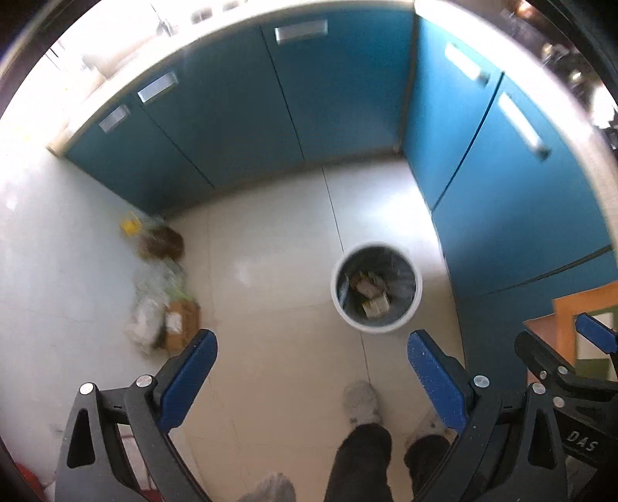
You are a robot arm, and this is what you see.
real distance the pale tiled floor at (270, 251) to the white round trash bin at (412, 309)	56.1 cm
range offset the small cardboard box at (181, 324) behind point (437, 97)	27.5 cm
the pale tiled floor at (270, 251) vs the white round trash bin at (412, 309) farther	the pale tiled floor
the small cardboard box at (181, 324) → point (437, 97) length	113.9 cm
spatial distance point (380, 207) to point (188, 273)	84.5 cm
